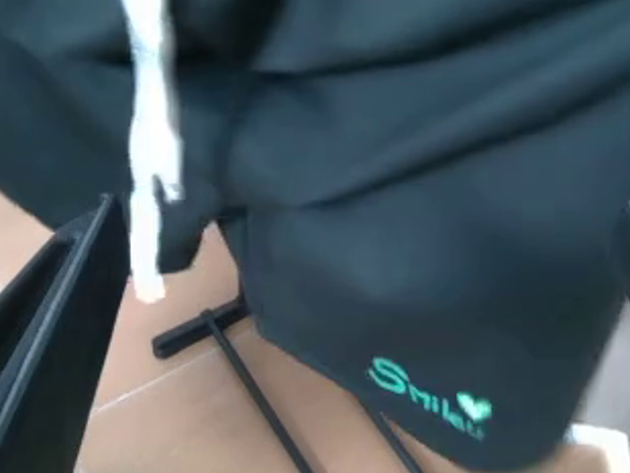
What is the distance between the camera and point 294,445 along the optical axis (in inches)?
46.74

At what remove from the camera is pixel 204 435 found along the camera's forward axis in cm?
120.9

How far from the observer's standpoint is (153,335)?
1.343m

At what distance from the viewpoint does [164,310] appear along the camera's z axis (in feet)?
4.495

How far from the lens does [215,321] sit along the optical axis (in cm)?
135.0

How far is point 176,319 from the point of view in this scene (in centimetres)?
137.2

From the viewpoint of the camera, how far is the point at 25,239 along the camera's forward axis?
4.643ft

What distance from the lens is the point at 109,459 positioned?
1165mm

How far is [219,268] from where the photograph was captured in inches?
57.06
